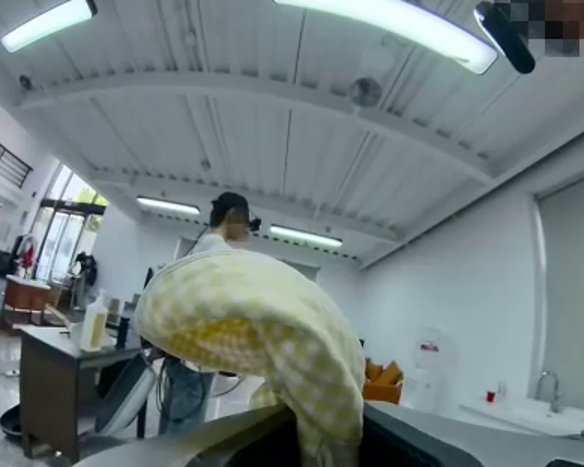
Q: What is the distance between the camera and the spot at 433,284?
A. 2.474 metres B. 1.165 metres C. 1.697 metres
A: A
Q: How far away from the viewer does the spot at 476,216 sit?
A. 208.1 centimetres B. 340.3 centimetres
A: A
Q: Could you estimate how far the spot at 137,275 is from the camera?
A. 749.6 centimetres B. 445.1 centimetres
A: B
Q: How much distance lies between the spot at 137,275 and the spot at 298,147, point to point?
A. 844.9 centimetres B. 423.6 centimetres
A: B
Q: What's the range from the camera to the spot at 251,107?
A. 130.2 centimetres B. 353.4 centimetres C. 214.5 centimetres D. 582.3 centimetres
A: C
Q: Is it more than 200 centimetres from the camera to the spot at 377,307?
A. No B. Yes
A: B
